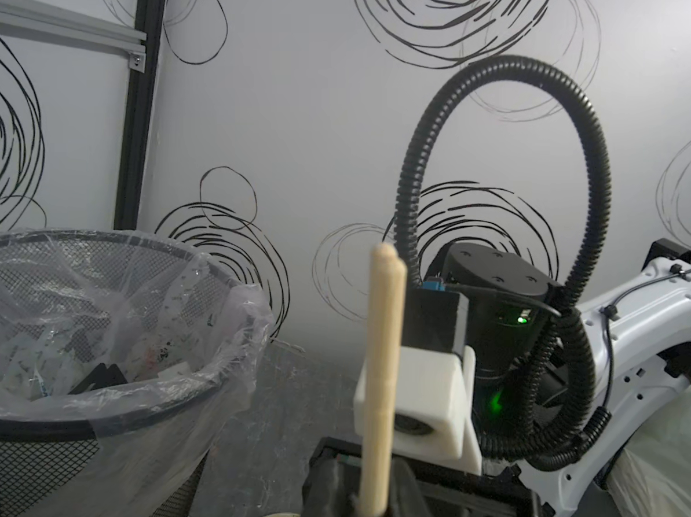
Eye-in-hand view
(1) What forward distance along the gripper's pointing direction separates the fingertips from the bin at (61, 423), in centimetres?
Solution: Approximately 8 cm
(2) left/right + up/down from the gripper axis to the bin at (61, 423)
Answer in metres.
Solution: Left 0.16 m; down 0.08 m
